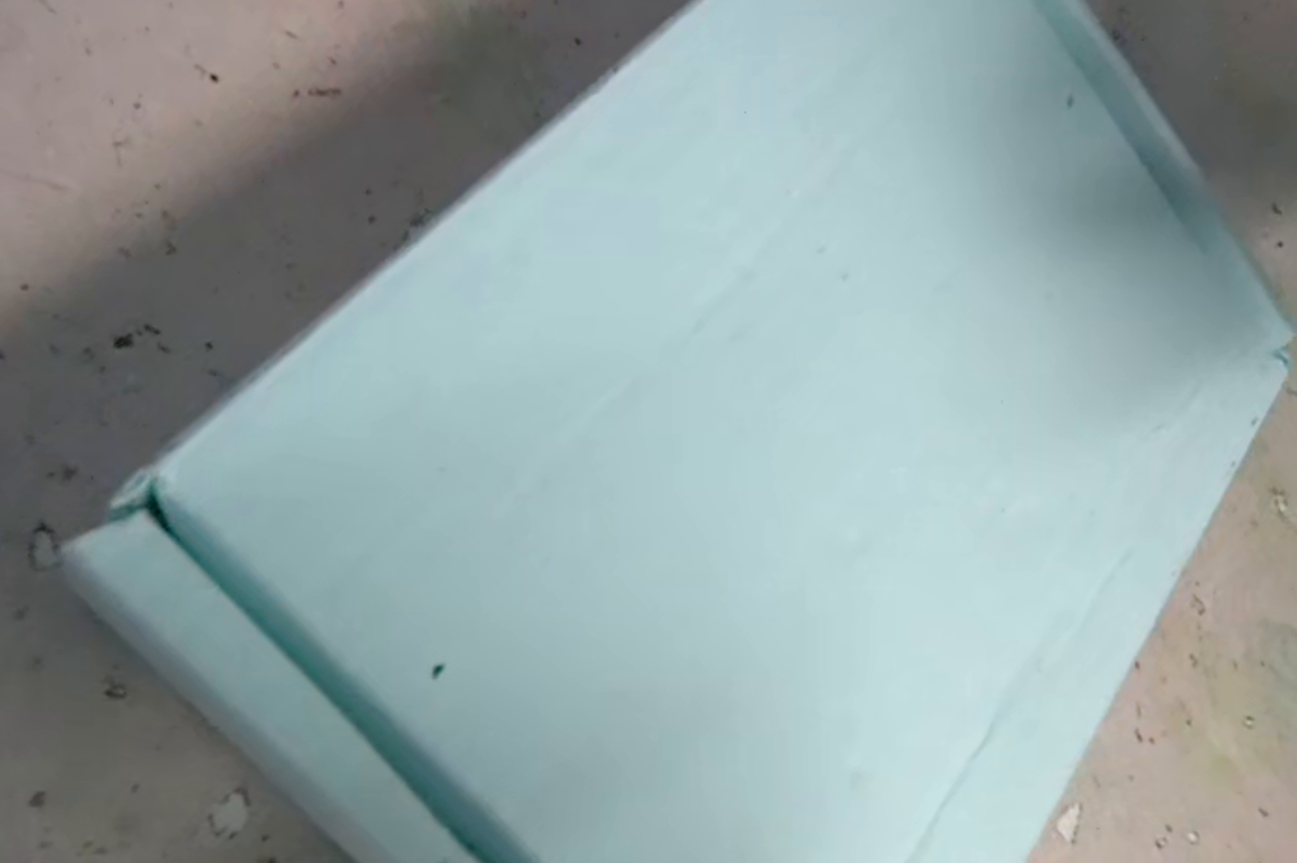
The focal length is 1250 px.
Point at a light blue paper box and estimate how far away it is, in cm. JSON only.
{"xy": [657, 570], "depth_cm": 14.2}
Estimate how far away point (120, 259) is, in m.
0.156
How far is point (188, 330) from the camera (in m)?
0.159
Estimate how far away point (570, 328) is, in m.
0.141
